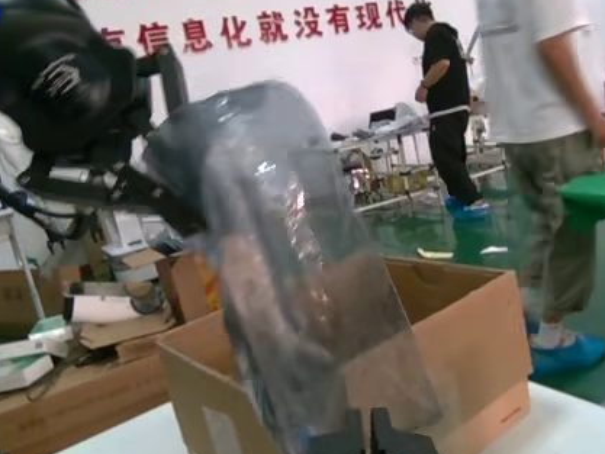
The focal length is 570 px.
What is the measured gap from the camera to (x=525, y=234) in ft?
11.96

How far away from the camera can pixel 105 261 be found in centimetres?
455.7

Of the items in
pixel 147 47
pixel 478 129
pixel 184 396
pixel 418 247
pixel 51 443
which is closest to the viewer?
pixel 184 396

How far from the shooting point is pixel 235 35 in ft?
18.04

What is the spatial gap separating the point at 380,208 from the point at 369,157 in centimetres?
52.2

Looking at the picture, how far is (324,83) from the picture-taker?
596.1 cm

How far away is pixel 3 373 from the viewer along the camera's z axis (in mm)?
1809

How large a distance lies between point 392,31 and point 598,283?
4.37 meters

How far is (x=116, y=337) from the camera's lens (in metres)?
1.90

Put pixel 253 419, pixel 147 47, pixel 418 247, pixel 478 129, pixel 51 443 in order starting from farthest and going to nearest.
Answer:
pixel 478 129, pixel 147 47, pixel 418 247, pixel 51 443, pixel 253 419

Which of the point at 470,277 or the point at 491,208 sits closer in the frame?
the point at 470,277

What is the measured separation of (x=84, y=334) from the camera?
193.7cm

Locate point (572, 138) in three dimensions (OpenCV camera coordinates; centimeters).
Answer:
(82.9, -27.2, 170.5)

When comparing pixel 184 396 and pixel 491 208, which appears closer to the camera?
pixel 184 396

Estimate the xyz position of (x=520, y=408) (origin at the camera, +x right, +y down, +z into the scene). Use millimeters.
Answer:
(234, 195, 603)

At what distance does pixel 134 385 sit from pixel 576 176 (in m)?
1.54

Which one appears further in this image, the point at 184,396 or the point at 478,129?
the point at 478,129

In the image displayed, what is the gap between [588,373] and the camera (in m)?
1.94

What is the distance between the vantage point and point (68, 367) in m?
1.90

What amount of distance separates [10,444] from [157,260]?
0.72 meters

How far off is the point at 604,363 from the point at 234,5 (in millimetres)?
4689

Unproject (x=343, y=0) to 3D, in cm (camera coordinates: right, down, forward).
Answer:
(43.0, -239.2, 595.2)

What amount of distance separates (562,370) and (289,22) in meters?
4.65
